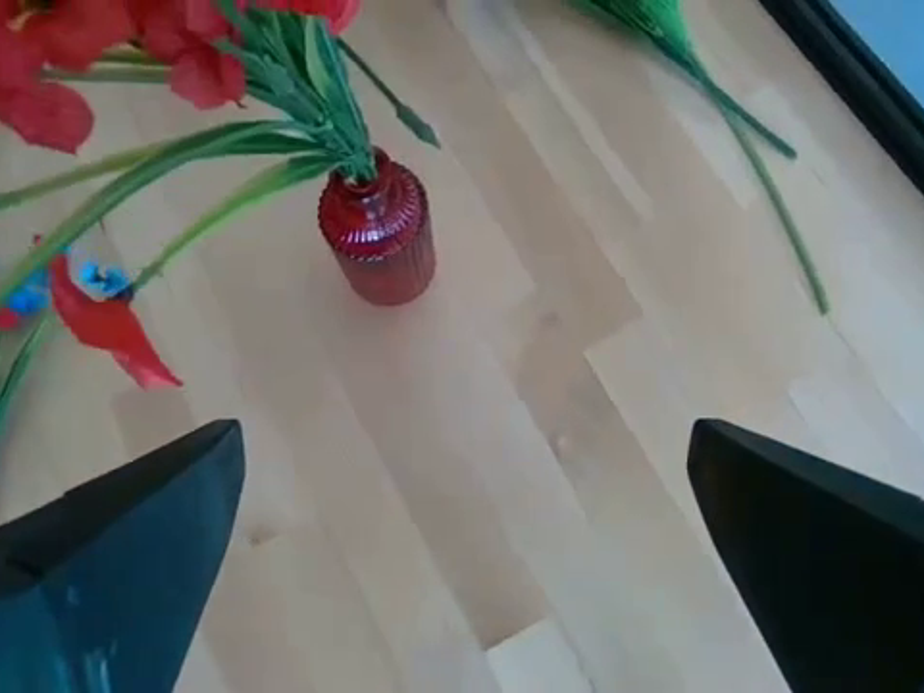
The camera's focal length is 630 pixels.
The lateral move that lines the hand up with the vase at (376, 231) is 1.0in left.
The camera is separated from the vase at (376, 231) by 12.0in.
